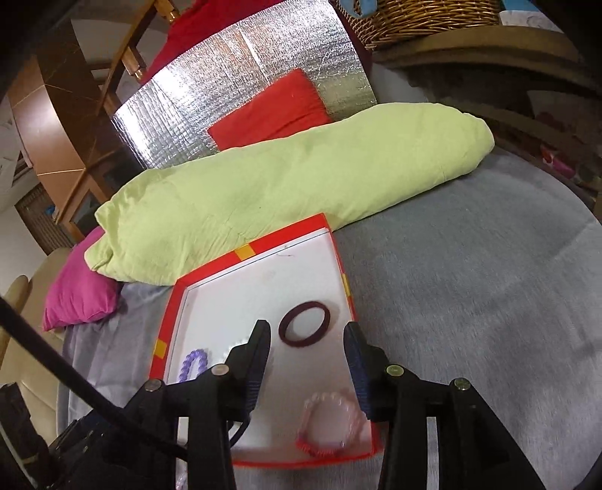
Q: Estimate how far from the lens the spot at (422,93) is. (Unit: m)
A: 0.637
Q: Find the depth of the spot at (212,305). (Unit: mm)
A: 304
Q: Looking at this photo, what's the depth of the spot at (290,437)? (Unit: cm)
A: 14.8
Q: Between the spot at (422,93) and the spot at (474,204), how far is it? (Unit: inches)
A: 30.3
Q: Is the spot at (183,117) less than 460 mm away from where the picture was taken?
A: no
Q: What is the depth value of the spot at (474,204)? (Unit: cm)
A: 22.9
